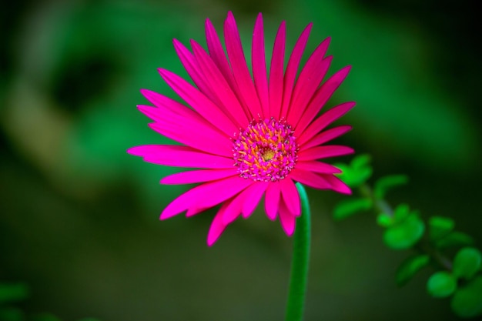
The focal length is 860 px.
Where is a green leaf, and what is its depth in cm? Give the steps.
Position in the image: (351, 207)
Edges: (333, 213), (371, 201)
Size in the image = sqrt((371 - 333)^2 + (213 - 201)^2) = 40 px
Actual size ≈ 1.6 cm
Depth = focal length * actual size / size in the image = 860 * 1.6 / 40 = 34.4 cm
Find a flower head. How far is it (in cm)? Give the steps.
Position in the image: (248, 128)
Edges: (167, 218), (324, 40)
Size in the image = sqrt((324 - 167)^2 + (218 - 40)^2) = 237 px
Actual size ≈ 8.1 cm
Depth = focal length * actual size / size in the image = 860 * 8.1 / 237 = 29.4 cm
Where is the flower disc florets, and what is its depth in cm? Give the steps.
Position in the image: (266, 151)
Edges: (238, 170), (292, 130)
Size in the image = sqrt((292 - 238)^2 + (170 - 130)^2) = 67 px
Actual size ≈ 2.6 cm
Depth = focal length * actual size / size in the image = 860 * 2.6 / 67 = 33.4 cm
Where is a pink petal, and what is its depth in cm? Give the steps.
Position in the image: (180, 156)
Edges: (127, 150), (232, 163)
Size in the image = sqrt((232 - 127)^2 + (163 - 150)^2) = 106 px
Actual size ≈ 3.6 cm
Depth = focal length * actual size / size in the image = 860 * 3.6 / 106 = 29.2 cm
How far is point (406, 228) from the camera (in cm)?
33.0
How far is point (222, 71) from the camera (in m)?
0.29
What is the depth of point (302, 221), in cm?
28.3
